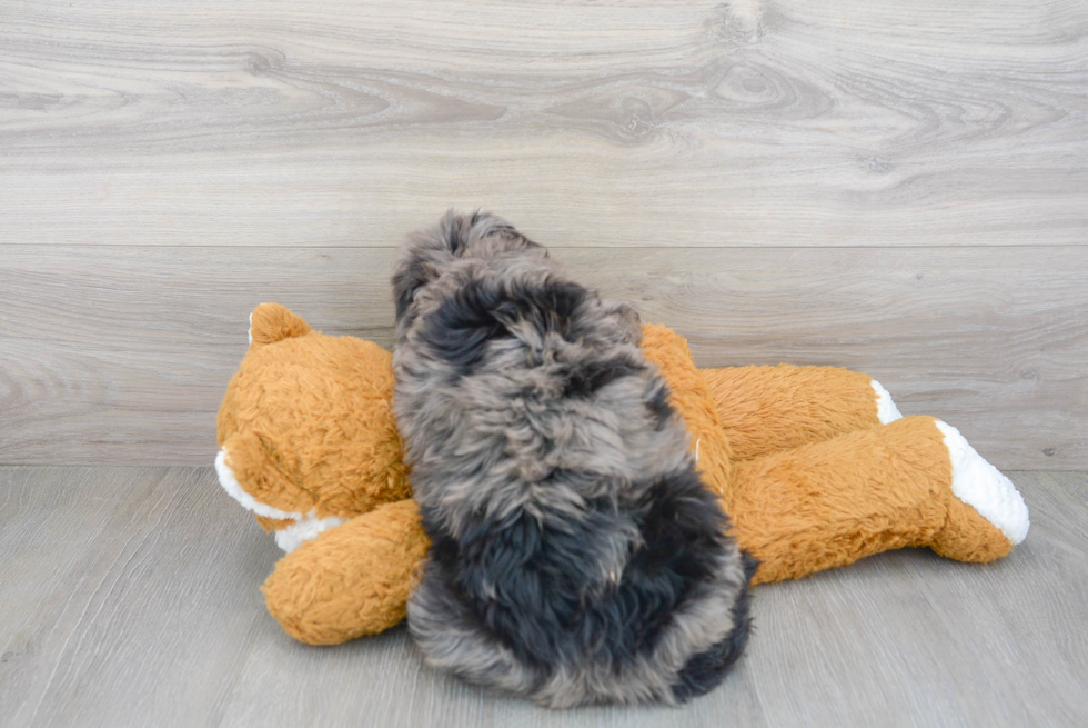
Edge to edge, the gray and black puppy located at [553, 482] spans 0.156 meters.
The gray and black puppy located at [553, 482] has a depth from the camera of 0.571 meters.
